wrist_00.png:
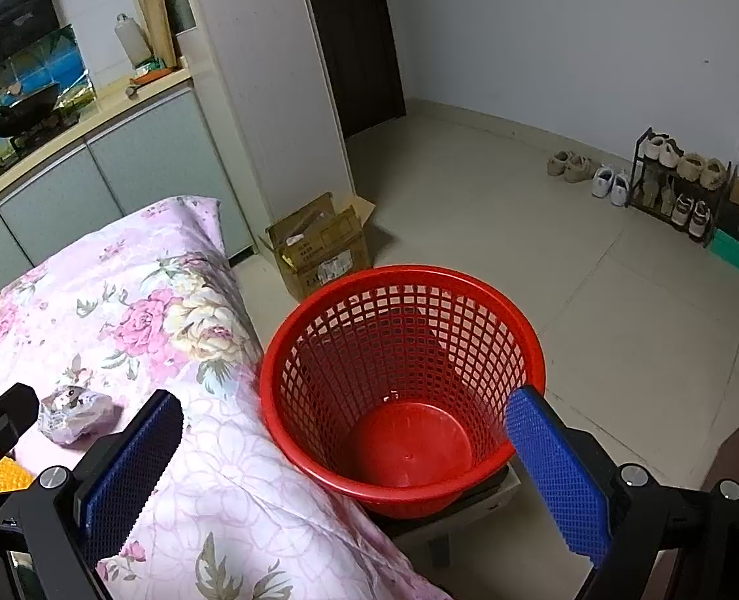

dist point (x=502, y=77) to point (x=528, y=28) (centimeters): 33.7
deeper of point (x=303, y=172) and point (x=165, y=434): point (x=303, y=172)
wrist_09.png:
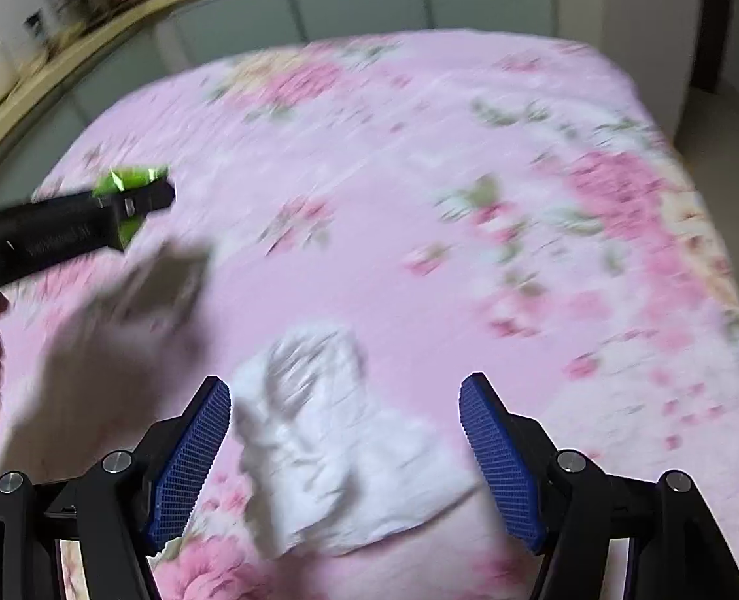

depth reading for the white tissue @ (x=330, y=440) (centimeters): 15.6
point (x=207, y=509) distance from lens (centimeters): 14.9
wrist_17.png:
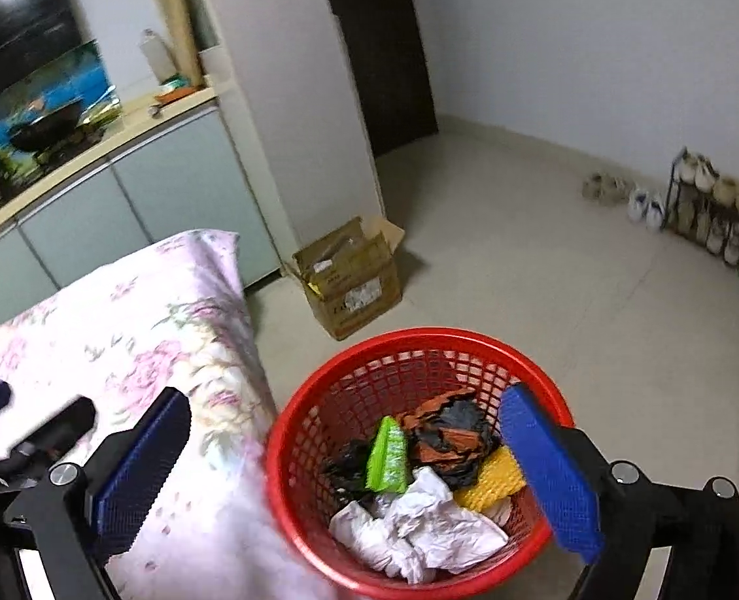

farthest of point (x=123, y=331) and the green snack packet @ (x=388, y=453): point (x=123, y=331)
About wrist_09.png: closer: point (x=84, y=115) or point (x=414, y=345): point (x=414, y=345)
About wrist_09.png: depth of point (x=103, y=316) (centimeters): 22.5
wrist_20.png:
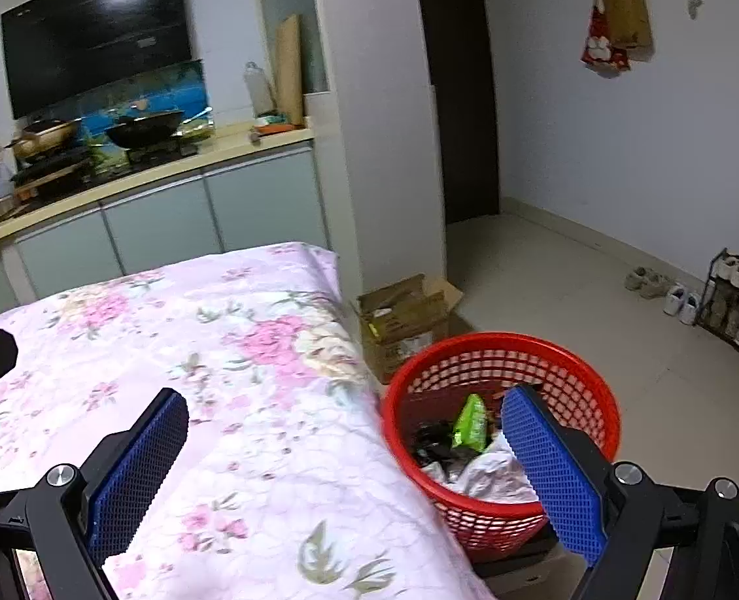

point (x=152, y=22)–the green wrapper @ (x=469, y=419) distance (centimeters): 176.7
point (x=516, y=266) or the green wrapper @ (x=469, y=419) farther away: point (x=516, y=266)
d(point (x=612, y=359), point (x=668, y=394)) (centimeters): 25.6
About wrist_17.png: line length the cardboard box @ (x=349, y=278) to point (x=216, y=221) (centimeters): 51.6
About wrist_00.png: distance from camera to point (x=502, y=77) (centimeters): 174.8
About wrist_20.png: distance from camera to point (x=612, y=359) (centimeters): 123.0
